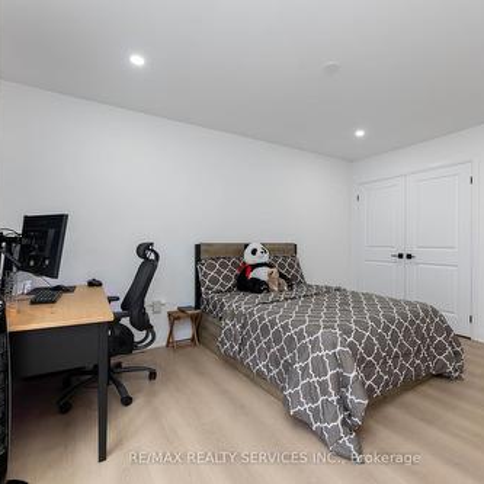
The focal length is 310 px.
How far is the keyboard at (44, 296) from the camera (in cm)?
187.9
